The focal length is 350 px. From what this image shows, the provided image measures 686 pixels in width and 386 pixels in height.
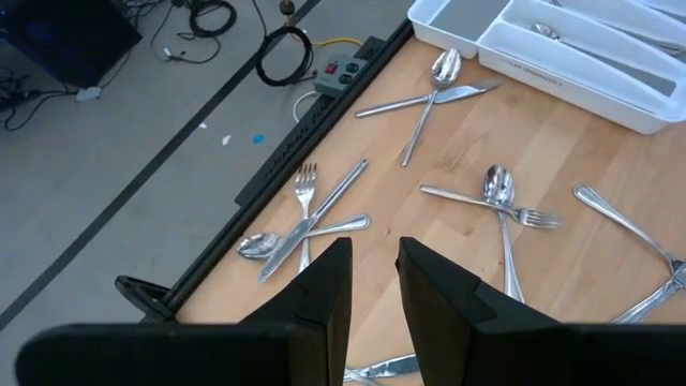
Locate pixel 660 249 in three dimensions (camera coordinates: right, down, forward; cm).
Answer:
(35.7, 6.0, 38.9)

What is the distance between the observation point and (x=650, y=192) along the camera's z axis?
417 mm

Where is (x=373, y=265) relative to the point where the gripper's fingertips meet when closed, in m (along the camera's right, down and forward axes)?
(0.026, 0.069, 0.336)

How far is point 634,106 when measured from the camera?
42.1cm

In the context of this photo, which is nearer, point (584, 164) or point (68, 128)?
point (584, 164)

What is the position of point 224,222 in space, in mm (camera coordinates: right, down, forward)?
(-538, 116, 1540)

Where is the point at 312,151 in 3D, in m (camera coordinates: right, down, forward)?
(-0.051, -0.068, 0.532)

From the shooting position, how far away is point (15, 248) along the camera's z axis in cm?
172.6

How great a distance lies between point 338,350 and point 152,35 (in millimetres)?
2655

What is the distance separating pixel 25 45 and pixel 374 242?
2292 millimetres

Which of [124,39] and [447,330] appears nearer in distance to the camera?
[447,330]

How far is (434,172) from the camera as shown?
18.96 inches

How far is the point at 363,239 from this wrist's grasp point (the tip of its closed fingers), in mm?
355

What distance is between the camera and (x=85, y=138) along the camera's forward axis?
6.351ft

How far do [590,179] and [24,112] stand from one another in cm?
291.8

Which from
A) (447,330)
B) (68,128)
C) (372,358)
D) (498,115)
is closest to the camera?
(447,330)

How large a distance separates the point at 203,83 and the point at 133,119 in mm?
439

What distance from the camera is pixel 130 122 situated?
1.912 m

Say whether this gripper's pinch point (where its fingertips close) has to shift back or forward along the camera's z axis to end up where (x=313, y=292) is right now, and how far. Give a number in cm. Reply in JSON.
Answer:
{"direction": "back", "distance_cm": 4.0}

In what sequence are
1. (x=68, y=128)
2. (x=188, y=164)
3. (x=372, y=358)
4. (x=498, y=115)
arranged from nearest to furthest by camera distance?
(x=372, y=358) < (x=498, y=115) < (x=188, y=164) < (x=68, y=128)

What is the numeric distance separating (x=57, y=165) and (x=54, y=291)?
2.385 feet

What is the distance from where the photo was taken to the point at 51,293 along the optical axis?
1581mm

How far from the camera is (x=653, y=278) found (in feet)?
1.248

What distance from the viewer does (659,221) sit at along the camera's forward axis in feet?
1.318

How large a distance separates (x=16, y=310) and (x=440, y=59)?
2.096 m

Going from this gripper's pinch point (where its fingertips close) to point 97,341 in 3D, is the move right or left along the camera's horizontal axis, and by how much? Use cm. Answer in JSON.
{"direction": "left", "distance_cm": 3.5}

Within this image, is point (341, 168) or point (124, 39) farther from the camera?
point (124, 39)
